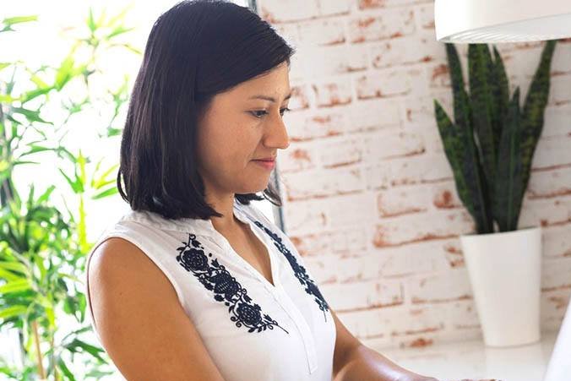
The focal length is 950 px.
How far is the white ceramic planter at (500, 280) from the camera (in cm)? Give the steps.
Edges: (500, 233), (500, 347)
Physical size ≈ 36.9 cm
Size in the image = 347 − 233 = 114 px
Distance from the camera = focal length × physical size / size in the image = 950 × 36.9 / 114 = 307.5 cm
